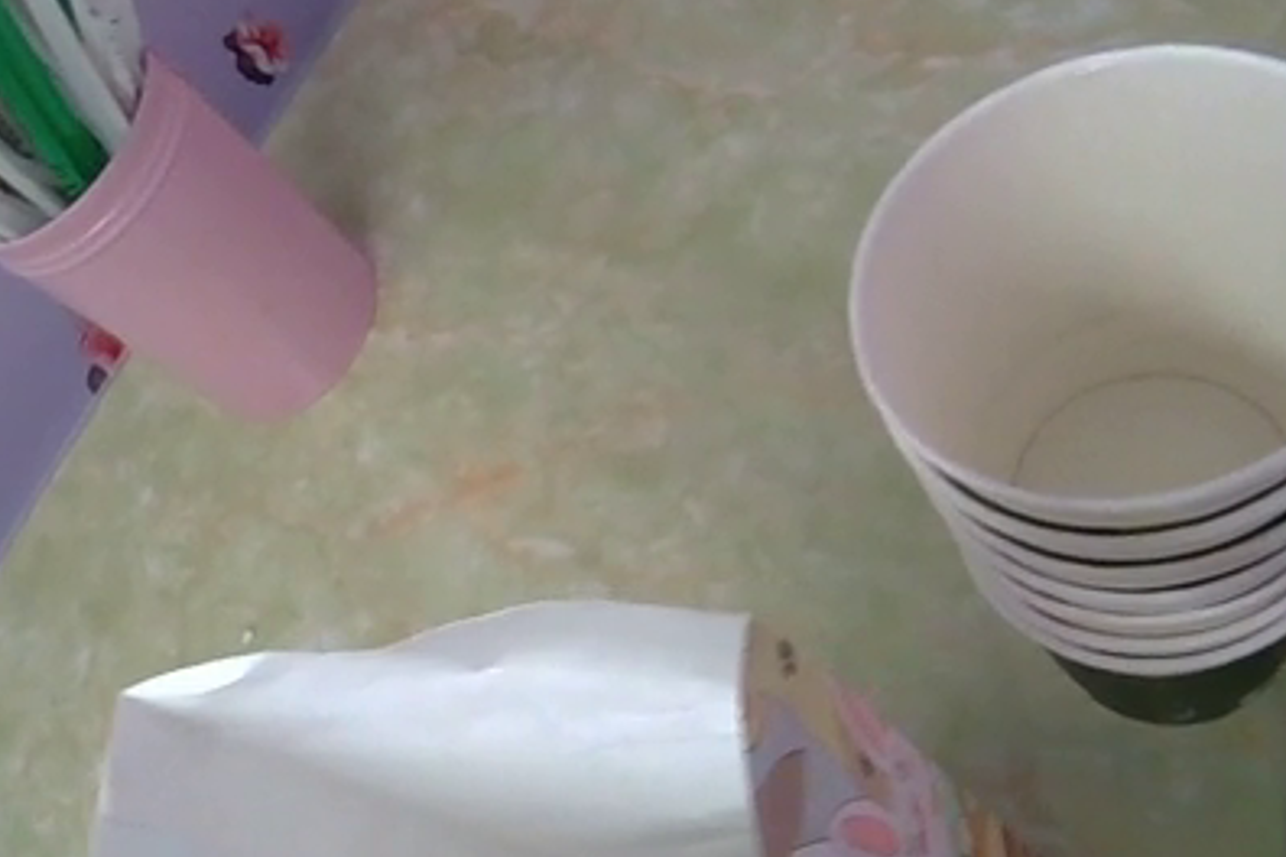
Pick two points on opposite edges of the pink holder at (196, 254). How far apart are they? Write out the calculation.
Actual size ≈ 10.1 cm
Edge pixels: (132, 351), (280, 175)
Size in pixels = √((280 − 132)² + (351 − 175)²) = 230 px
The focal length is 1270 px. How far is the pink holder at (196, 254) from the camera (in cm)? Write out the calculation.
Depth = focal length × actual size / size in pixels = 1270 × 10.1 / 230 = 55.8 cm
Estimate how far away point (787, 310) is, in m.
0.49
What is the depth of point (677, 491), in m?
0.49
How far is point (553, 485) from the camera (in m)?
0.52
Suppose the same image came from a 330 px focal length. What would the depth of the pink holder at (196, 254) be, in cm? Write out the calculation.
Depth = focal length × actual size / size in pixels = 330 × 10.1 / 230 = 14.5 cm
